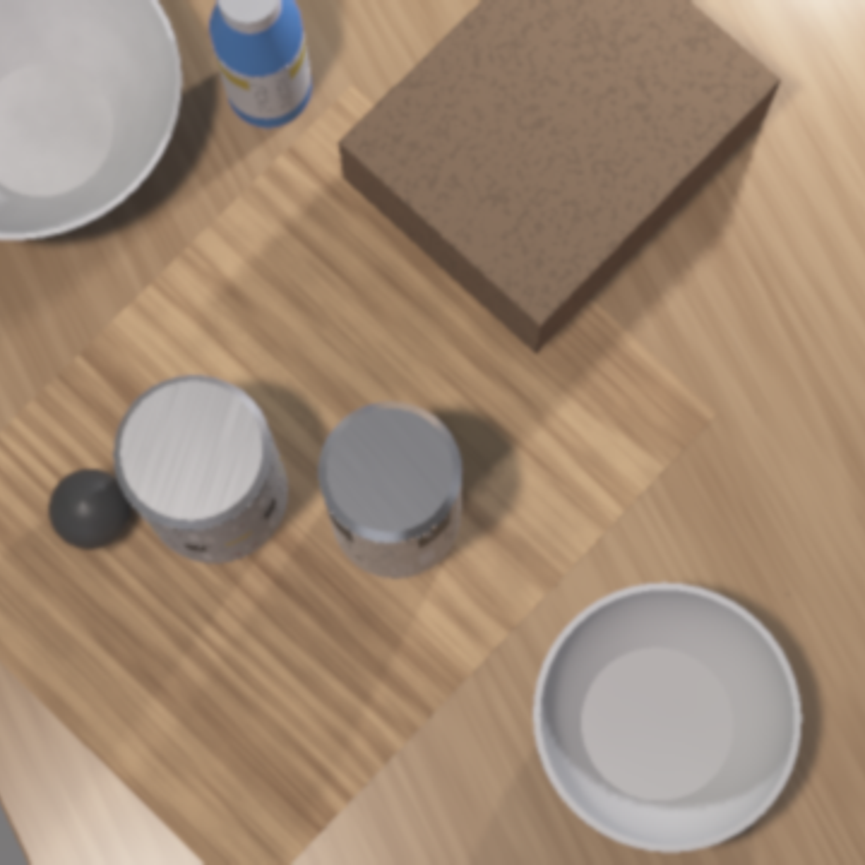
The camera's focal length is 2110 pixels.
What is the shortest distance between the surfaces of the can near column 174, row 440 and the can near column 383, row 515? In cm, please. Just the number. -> 2.3
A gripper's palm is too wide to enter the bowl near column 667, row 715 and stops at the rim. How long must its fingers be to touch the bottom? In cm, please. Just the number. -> 4.8
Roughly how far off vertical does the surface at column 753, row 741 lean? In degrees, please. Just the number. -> 38
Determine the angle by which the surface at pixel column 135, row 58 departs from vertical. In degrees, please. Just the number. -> 35
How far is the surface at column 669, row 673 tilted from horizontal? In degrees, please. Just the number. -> 0
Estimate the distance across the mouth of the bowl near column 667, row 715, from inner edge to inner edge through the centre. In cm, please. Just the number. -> 12.2
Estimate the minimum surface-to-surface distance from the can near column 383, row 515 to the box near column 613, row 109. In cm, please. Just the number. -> 7.9
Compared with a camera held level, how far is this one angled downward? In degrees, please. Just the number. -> 78
